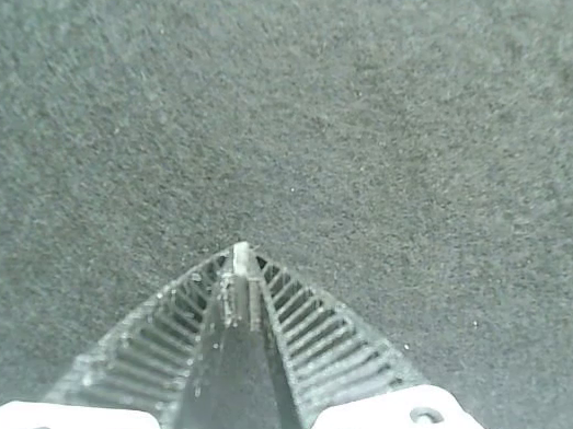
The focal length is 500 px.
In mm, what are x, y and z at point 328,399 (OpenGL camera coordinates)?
(7, -30, -83)

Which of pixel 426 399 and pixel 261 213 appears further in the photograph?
pixel 261 213

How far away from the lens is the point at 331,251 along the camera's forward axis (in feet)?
0.428

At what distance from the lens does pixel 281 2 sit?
12.7 centimetres

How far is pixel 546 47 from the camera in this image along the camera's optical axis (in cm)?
12.8

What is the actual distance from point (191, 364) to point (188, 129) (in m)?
0.062

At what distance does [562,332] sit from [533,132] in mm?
53

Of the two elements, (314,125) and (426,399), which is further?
(314,125)

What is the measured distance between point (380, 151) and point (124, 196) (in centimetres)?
6.8

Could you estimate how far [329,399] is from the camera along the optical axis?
83 mm

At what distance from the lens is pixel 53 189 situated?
5.08 inches

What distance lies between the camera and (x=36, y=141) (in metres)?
0.128

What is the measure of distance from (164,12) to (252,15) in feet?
0.074

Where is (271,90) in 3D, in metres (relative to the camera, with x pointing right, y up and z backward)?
(-0.004, 0.032, -0.128)

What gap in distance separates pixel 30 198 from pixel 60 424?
0.239 ft

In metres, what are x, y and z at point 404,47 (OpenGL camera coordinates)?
(0.031, 0.043, -0.128)

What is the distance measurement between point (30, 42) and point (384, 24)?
0.299 ft

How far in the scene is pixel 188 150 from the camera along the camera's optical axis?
129mm

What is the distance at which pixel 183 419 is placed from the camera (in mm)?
85

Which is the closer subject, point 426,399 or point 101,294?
point 426,399

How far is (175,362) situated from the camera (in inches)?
3.61
